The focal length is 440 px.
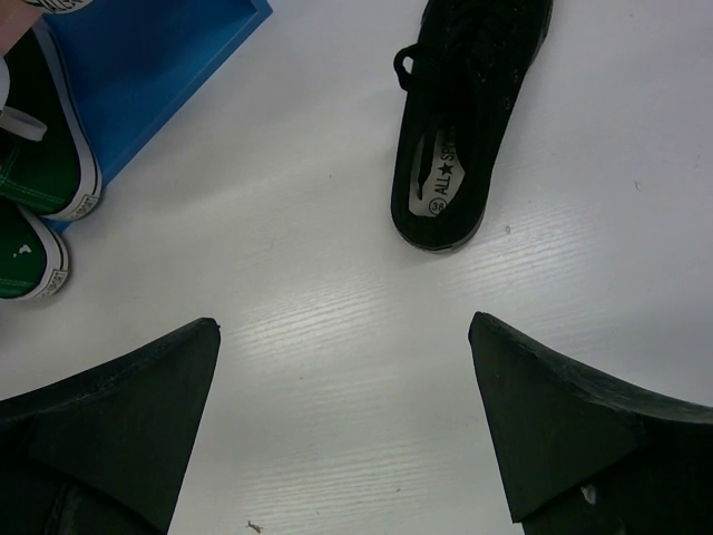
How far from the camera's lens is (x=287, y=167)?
36.1 cm

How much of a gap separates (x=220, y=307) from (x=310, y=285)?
7.9 centimetres

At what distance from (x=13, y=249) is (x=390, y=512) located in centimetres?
35.1

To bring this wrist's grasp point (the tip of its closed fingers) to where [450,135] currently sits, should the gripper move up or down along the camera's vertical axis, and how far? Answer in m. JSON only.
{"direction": "up", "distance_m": 0.114}

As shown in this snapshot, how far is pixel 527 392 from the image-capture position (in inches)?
3.94

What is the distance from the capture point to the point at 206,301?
0.362 meters

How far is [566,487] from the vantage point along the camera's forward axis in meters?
0.082

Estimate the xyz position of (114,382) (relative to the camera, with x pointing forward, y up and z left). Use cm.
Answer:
(8.9, -2.3, 5.0)

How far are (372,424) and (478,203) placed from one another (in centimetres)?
17.3

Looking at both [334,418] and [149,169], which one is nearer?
[334,418]

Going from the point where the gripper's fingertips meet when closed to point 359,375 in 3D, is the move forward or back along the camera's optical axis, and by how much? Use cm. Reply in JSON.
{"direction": "forward", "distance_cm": 17.8}

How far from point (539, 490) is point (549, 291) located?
0.234 m

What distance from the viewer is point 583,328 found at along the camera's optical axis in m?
0.298

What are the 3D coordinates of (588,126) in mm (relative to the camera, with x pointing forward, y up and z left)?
(315, 104, -166)

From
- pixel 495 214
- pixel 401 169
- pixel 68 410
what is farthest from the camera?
pixel 495 214

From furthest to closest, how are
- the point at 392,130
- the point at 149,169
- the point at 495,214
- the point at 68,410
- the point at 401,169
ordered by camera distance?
the point at 149,169, the point at 392,130, the point at 495,214, the point at 401,169, the point at 68,410

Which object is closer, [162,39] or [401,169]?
[401,169]

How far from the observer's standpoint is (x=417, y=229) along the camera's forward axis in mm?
288

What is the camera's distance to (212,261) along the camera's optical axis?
36.5 cm

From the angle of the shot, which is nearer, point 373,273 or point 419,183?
point 419,183

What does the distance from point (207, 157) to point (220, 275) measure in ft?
0.342

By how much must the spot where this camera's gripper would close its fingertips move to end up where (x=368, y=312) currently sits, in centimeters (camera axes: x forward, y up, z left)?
(18.3, -1.2, -1.2)

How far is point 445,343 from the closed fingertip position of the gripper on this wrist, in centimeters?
18.4

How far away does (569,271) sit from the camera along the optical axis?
0.305 metres

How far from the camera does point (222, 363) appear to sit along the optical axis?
35.2 centimetres

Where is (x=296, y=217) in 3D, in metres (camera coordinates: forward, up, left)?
(0.354, 0.042, 0.050)

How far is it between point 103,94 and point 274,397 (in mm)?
315
